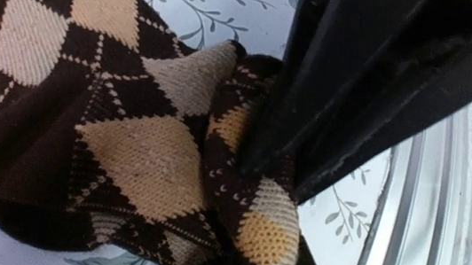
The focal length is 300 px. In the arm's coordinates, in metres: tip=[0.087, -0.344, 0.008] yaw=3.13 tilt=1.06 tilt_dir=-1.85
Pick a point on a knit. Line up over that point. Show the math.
Knit: at (118, 122)
Spot straight below the gripper: (261, 247)
Gap right in the picture ≈ -0.055 m
Gap up in the picture ≈ 0.033 m
Picture right, in the arm's axes = (cos(yaw), sin(yaw)) = (cos(3.13), sin(3.13)) = (-1.000, 0.012)
Picture up, in the arm's axes = (-sin(yaw), cos(yaw)) = (-0.012, -1.000)
Move = gap right · picture right + gap up · picture up = -0.055 · (-1.000, 0.012) + 0.033 · (-0.012, -1.000) = (0.055, -0.034) m
New position = tip + move = (0.087, -0.344) + (0.055, -0.034) = (0.142, -0.378) m
Length of the move = √(0.055² + (-0.034)²) = 0.065 m
Lined up already (within 0.02 m)? 0.065 ≥ 0.02, so no
